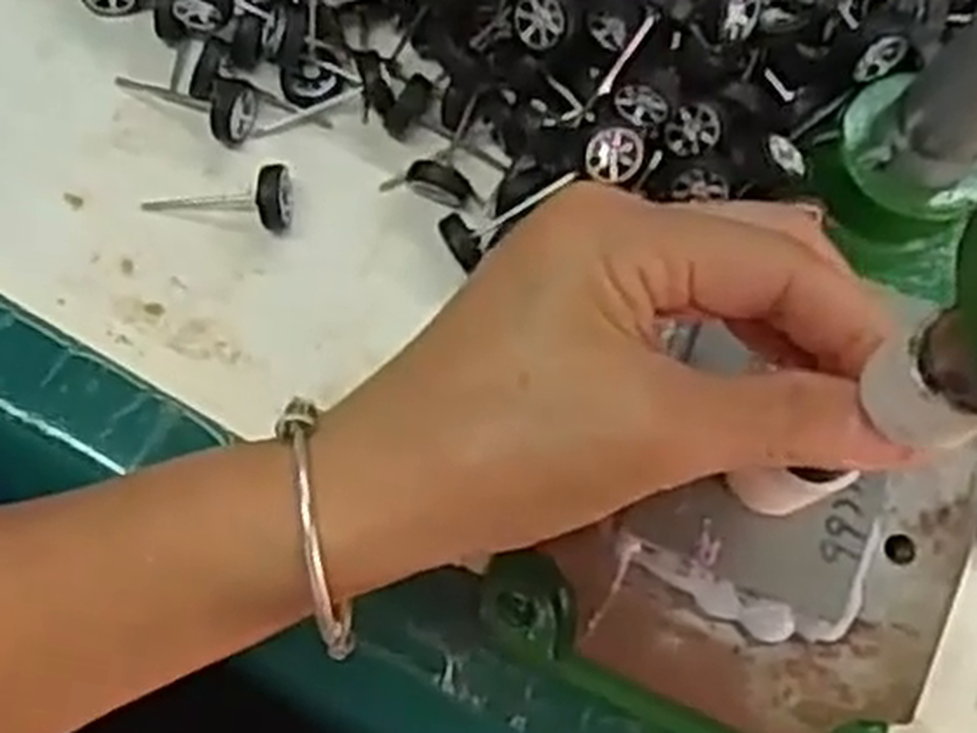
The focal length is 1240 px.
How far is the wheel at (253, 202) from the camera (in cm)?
39.0
